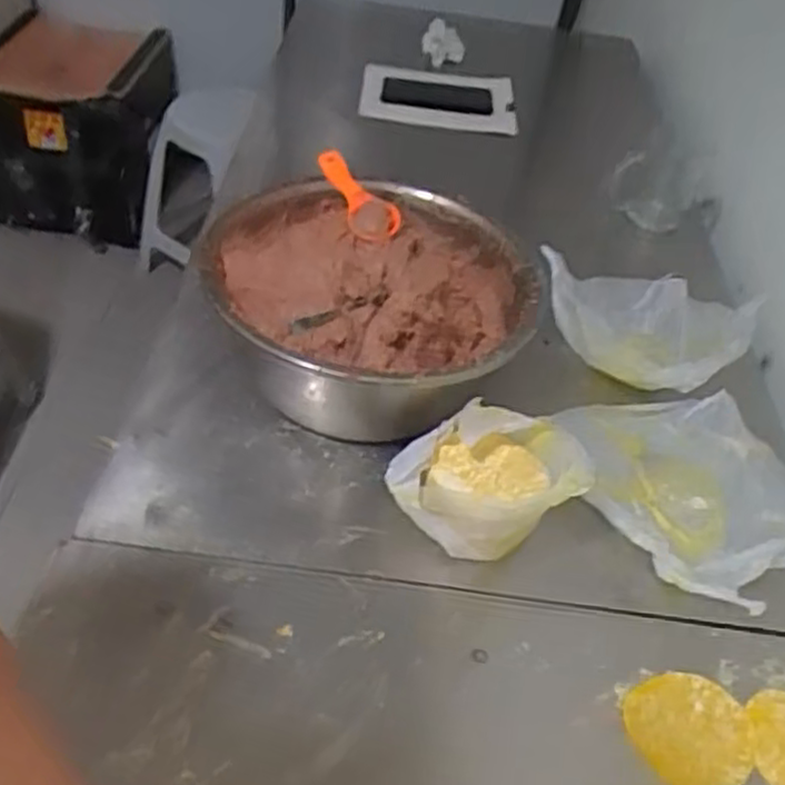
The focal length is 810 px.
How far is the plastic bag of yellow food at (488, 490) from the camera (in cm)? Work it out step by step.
Edge pixels: (419, 530), (553, 423)
Real span ≈ 13.3 cm
Span in the image = sqrt((553 - 419)^2 + (530 - 423)^2) = 171 px
Distance = focal length * real span / span in the image = 810 * 13.3 / 171 = 63.0 cm
